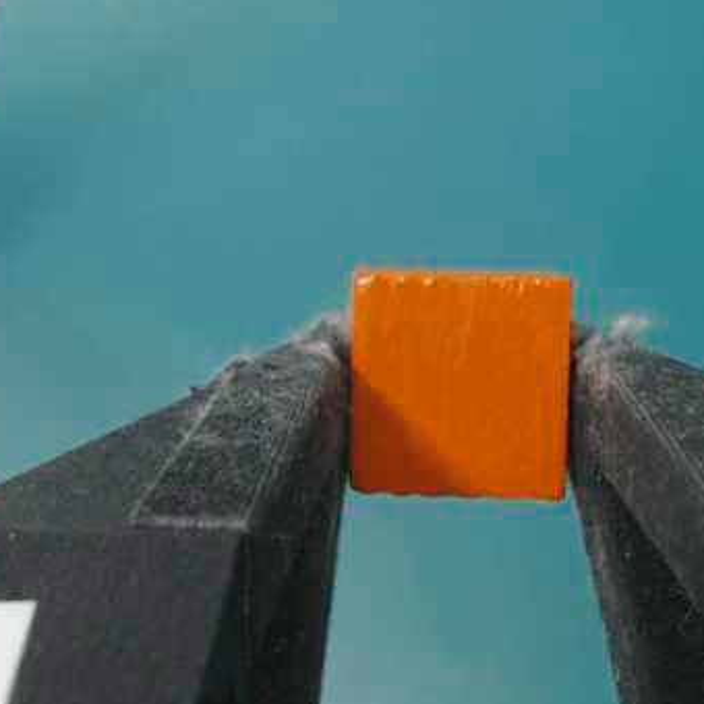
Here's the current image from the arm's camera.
[request] For a two-finger grasp, how wide is the orange block at pixel [460, 353] in inches?
[reply] 0.9 inches.
[request] Work out how far the orange block at pixel [460, 353] is from the camera's viewpoint. (in inches)
[reply] 5.4 inches.
